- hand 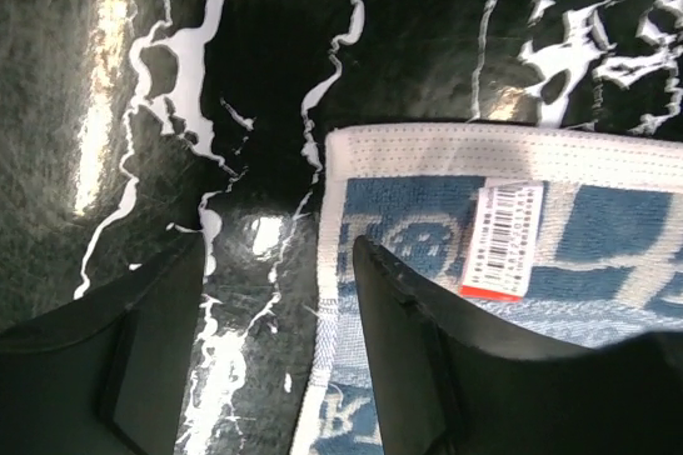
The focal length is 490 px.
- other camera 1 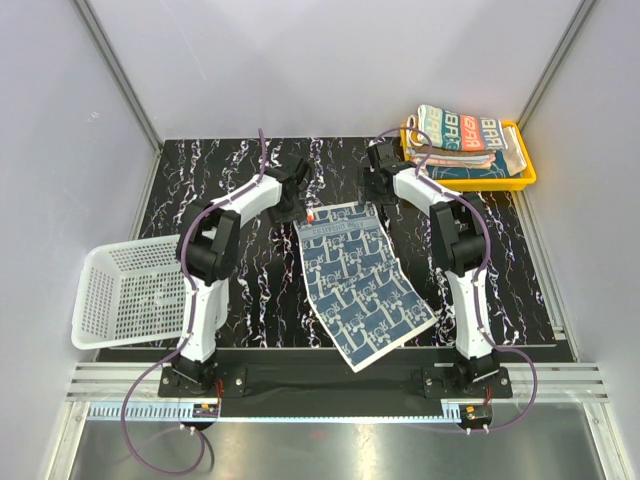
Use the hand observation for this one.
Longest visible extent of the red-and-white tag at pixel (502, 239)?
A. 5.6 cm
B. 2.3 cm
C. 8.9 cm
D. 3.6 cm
D.
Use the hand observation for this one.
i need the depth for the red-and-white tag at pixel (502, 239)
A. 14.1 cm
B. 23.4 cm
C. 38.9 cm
A.
